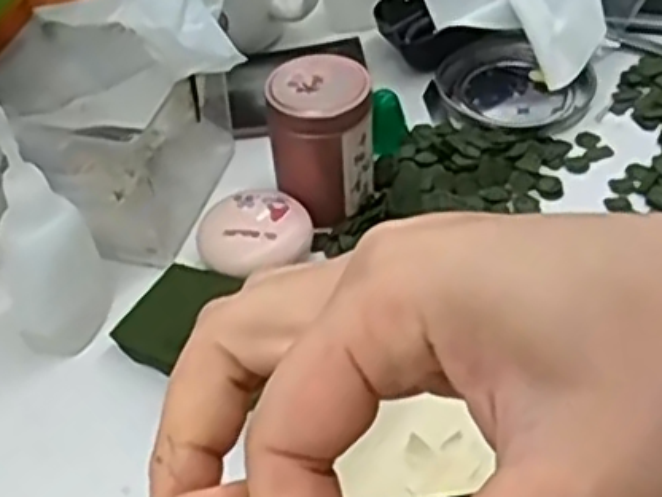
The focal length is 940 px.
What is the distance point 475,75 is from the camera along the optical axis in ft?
1.650

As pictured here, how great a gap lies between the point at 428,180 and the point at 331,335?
0.270m

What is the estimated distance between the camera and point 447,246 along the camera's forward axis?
0.162 m

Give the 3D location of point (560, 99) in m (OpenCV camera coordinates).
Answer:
(0.118, -0.076, 0.481)

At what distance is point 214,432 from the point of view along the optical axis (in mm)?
196

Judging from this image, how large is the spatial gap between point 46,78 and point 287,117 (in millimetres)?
136

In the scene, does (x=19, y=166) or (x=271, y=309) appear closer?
(x=271, y=309)

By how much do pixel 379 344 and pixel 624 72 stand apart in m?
0.376

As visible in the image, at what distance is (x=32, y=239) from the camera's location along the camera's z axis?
13.81 inches

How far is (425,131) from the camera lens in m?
0.467

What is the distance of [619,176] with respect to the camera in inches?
17.34

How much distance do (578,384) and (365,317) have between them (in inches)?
1.49

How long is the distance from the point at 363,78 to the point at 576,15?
156 mm

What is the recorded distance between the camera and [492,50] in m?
0.509

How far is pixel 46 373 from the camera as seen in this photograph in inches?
14.68

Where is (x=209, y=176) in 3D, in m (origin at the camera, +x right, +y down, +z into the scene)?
(-0.059, -0.035, 0.454)

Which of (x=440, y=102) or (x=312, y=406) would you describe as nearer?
(x=312, y=406)

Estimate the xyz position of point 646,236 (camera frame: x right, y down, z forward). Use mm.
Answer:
(54, -2, 160)

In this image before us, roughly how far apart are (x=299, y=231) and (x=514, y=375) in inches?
9.78

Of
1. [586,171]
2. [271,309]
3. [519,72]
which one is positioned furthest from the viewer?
[519,72]

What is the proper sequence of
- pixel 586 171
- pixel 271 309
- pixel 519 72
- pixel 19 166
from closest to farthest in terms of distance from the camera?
pixel 271 309, pixel 19 166, pixel 586 171, pixel 519 72

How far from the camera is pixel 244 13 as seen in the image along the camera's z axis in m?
0.499

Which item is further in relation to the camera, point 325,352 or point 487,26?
point 487,26
